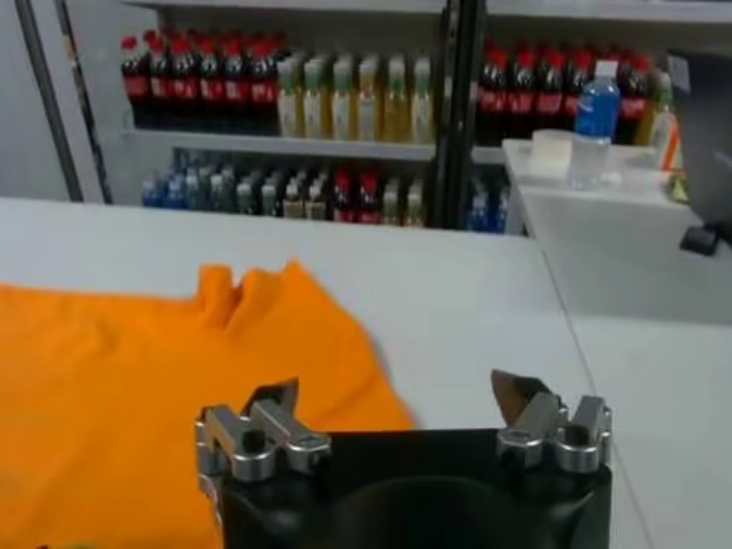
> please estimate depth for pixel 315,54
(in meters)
I'd say 1.499 m.
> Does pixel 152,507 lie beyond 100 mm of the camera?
yep
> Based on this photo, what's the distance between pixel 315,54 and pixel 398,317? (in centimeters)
The distance is about 124.7 cm.
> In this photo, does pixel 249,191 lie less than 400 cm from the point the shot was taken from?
yep
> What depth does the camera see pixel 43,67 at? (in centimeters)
Estimated at 195.1 cm.
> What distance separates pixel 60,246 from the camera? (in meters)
0.617 m.
